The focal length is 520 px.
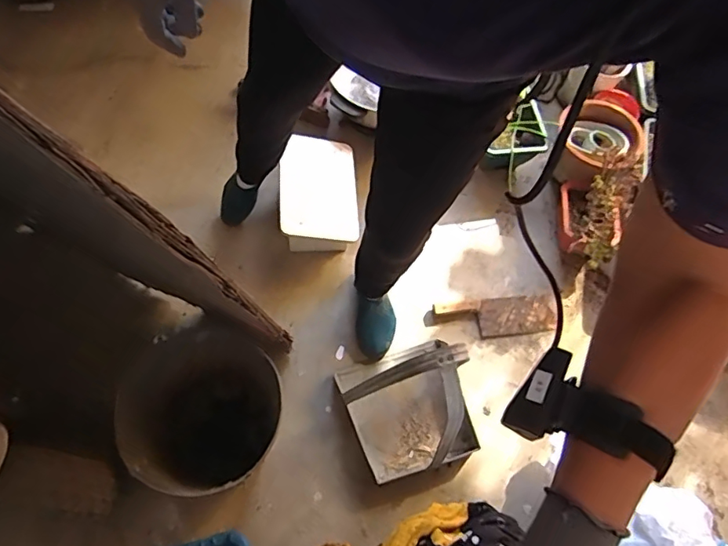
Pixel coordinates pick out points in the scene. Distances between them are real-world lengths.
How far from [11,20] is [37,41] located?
0.334 feet

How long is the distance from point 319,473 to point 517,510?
1.398 feet

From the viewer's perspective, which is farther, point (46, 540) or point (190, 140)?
point (190, 140)

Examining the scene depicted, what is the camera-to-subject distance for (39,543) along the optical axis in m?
0.972

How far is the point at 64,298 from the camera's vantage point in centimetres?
118.3

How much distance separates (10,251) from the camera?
1324 mm

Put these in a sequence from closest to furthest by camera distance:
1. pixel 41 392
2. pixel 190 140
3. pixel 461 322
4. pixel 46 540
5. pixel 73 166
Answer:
pixel 73 166 < pixel 46 540 < pixel 41 392 < pixel 461 322 < pixel 190 140

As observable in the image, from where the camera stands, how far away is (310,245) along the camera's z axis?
4.305ft

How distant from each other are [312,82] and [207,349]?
0.647m

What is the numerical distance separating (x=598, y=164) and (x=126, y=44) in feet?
4.639

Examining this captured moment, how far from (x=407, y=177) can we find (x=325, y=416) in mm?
645

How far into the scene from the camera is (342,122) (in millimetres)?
1526

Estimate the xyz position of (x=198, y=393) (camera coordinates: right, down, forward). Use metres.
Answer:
(-0.364, 0.265, 1.129)

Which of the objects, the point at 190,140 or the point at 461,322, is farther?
the point at 190,140

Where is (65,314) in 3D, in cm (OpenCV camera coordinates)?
(-68.8, 9.7, 116.9)

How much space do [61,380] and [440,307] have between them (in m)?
0.883

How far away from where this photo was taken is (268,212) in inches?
55.44

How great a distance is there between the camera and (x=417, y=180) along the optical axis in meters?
0.760

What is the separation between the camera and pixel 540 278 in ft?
4.415

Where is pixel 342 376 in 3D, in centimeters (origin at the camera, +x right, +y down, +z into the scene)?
(-5.2, 24.8, 123.6)

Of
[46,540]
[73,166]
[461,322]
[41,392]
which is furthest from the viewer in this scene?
[461,322]

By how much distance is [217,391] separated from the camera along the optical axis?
3.744ft

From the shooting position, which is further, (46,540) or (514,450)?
(514,450)
